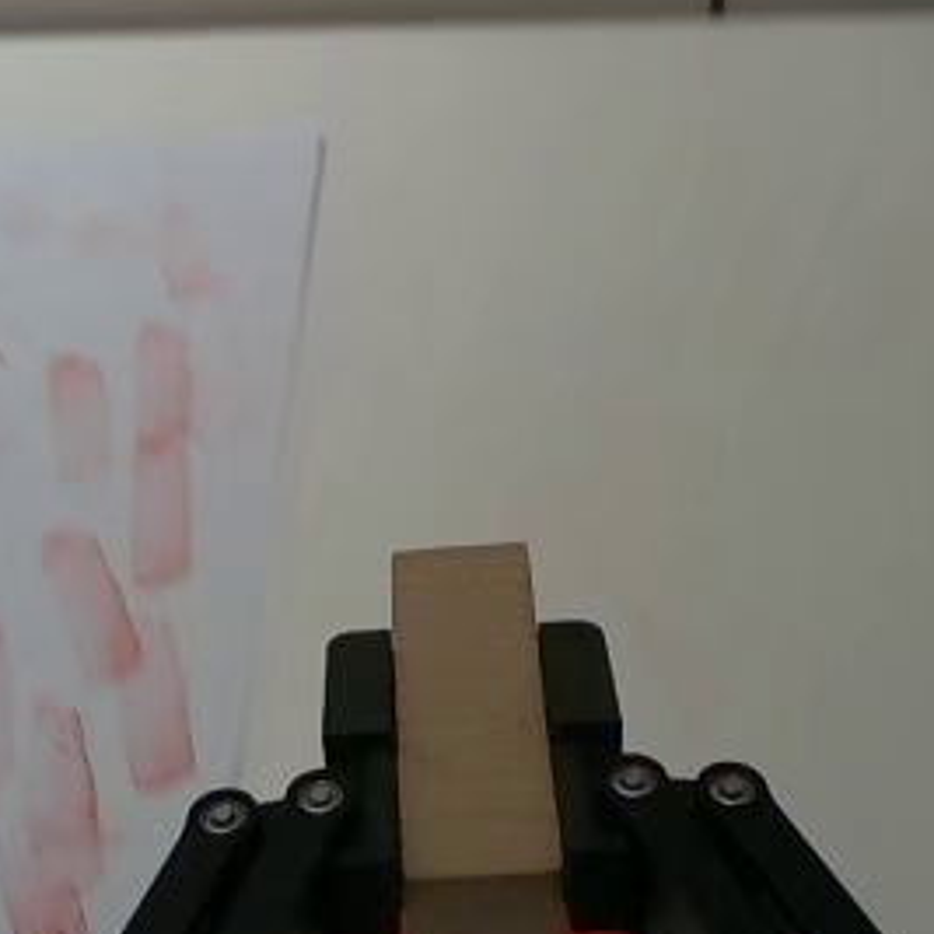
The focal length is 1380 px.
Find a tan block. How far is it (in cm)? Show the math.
Position in the image: (467, 753)
Endpoints: (397, 753), (551, 745)
Size in pixels = sqrt((551 - 397)^2 + (753 - 745)^2) = 154 px
Physical size: about 1.7 cm
Depth = focal length * physical size / size in pixels = 1380 * 1.7 / 154 = 15.2 cm
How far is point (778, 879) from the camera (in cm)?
13.1
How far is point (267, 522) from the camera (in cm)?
31.0
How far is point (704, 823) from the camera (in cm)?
14.1
